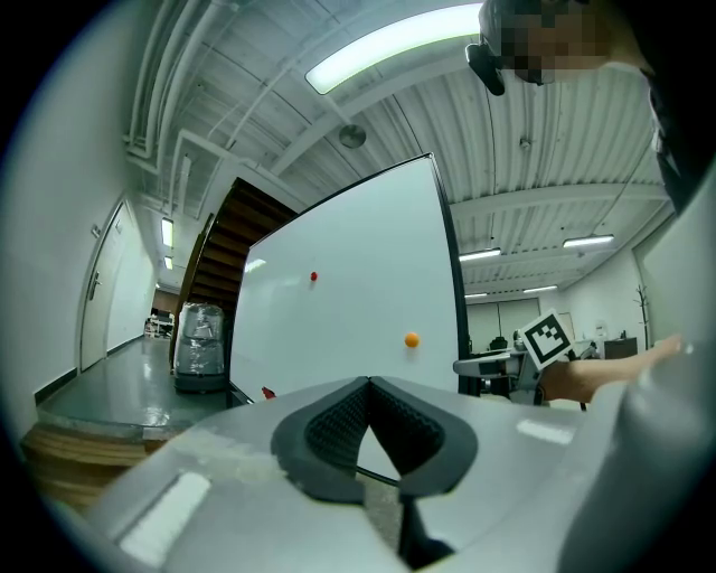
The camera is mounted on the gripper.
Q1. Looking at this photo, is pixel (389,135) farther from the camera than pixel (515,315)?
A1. No.

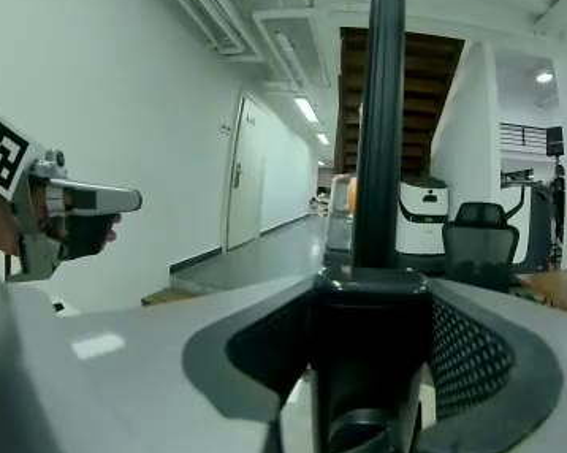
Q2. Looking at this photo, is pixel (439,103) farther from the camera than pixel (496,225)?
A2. Yes.

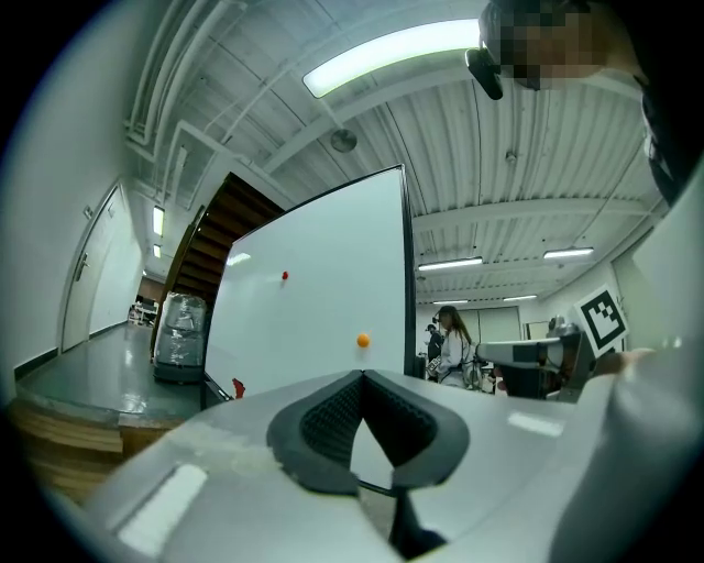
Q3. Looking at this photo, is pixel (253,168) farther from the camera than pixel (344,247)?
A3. Yes.

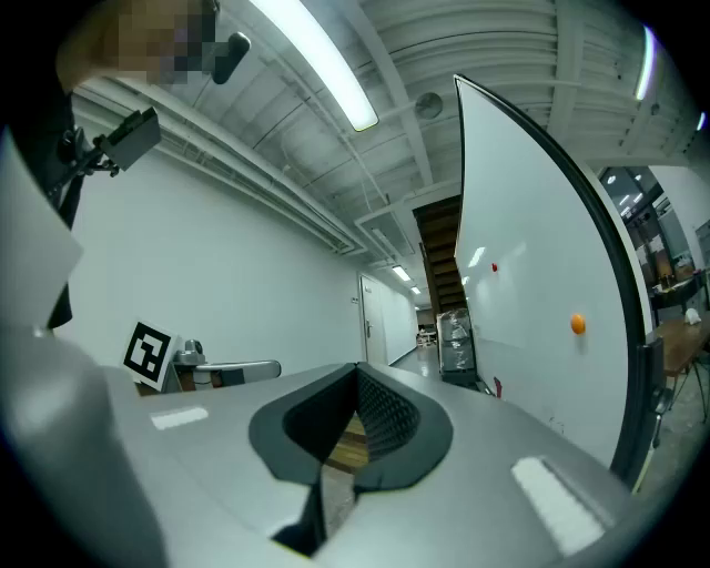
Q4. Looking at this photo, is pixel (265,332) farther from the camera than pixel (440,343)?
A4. No.

